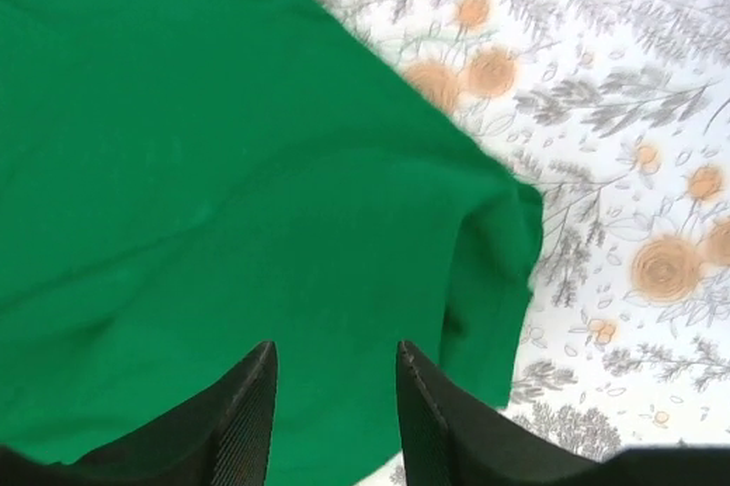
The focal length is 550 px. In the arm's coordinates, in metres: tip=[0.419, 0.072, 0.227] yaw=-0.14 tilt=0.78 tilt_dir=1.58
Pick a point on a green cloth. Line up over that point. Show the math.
Green cloth: at (166, 172)
Going straight down, the gripper lands at: (389, 276)
Error right in the image ~ -0.150 m
Error up in the image ~ 0.069 m
Image right, in the arm's axes = (cos(yaw), sin(yaw)) = (cos(-0.14), sin(-0.14)) = (0.990, -0.140)
Image up, in the arm's axes = (-sin(yaw), cos(yaw)) = (0.140, 0.990)
Move = error right * image right + error up * image up = -0.150 * (0.990, -0.140) + 0.069 * (0.140, 0.990) = (-0.139, 0.089) m
Target = tip + move = (0.419, 0.072) + (-0.139, 0.089) = (0.280, 0.161) m
Length of the move = sqrt((-0.139)**2 + 0.089**2) = 0.165 m
Lined up before moving (within 0.02 m)? 0.165 >= 0.02, so no
